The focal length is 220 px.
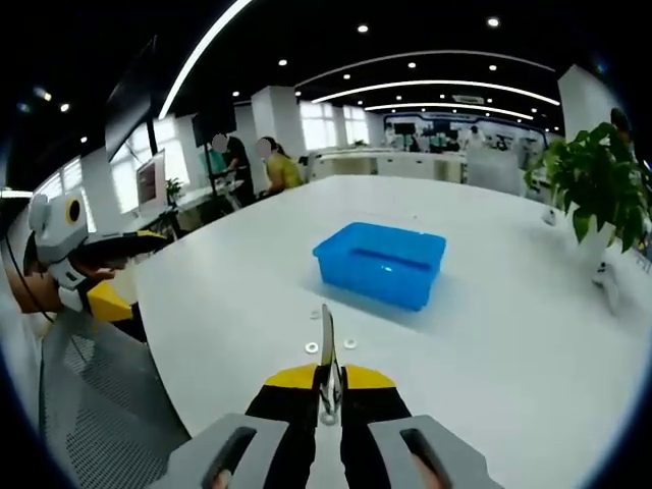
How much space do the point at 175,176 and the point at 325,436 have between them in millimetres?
4748

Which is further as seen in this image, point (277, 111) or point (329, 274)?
point (277, 111)

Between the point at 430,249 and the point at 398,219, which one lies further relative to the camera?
the point at 398,219

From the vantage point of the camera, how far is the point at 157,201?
636mm

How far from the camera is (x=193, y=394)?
0.167 metres

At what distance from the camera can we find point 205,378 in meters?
0.189

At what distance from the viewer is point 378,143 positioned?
5.274m

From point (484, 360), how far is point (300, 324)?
8.66 inches

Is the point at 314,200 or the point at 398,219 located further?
the point at 314,200

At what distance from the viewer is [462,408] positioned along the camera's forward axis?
13.0 centimetres

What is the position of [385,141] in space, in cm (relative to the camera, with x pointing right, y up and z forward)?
(154.3, 323.6, 507.1)

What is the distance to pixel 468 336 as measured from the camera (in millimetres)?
195

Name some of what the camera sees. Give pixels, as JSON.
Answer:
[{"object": "tweezers", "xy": [326, 347]}, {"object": "container", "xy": [379, 263]}]

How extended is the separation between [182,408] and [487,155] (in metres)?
1.844

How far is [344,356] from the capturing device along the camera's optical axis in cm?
20.8

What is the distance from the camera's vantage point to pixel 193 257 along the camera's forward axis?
0.484m

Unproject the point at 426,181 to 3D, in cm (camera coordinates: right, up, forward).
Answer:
(45.6, 36.6, 88.6)

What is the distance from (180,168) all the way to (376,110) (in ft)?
16.838
